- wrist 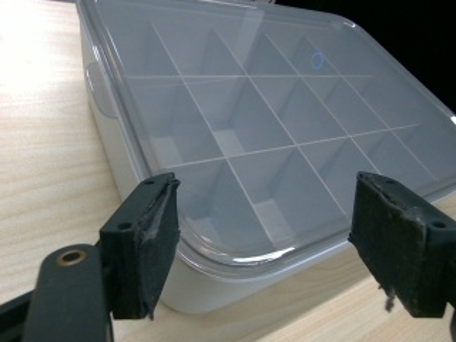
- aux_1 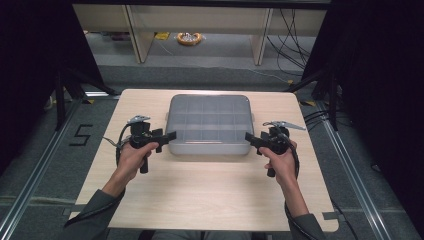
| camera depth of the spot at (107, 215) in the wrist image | 8 inches |
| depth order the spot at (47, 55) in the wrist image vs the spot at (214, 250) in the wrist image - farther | The spot at (47, 55) in the wrist image |
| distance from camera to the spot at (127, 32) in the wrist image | 9 inches |
